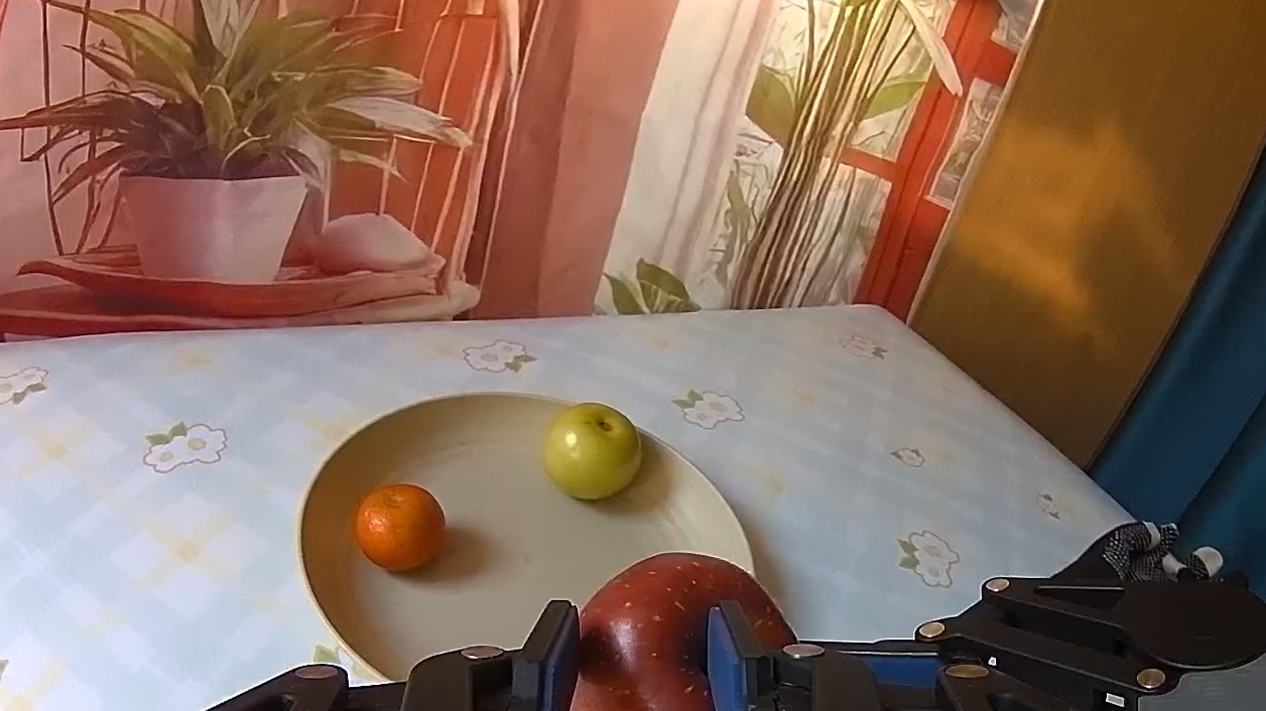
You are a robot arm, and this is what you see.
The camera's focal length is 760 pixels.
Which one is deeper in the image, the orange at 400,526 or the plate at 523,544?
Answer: That would be the plate.
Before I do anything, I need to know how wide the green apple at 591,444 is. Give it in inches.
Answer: Just about 1.8 inches.
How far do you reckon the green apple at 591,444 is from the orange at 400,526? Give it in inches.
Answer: I'd say 3.9 inches.
